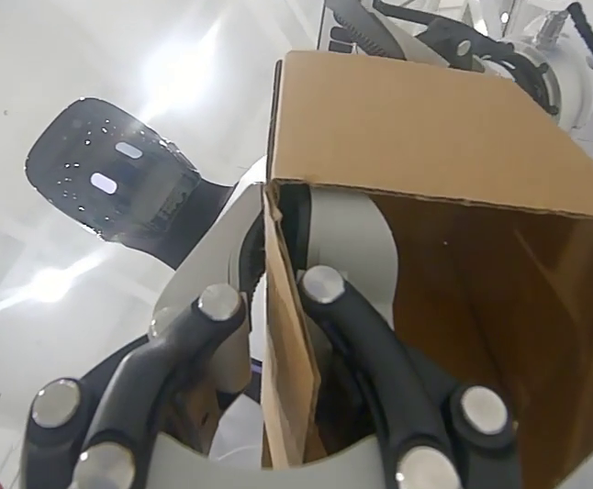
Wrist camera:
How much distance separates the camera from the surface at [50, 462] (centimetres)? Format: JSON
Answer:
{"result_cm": 6.7}
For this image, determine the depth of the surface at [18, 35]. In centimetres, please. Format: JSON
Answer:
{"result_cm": 314.2}
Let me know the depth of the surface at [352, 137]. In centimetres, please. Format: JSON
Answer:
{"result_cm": 10.2}
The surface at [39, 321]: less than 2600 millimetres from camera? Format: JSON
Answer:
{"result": false}
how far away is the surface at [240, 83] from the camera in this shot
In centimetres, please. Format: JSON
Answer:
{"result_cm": 442.9}
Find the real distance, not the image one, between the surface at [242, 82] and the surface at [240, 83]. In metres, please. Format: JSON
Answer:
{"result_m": 0.028}
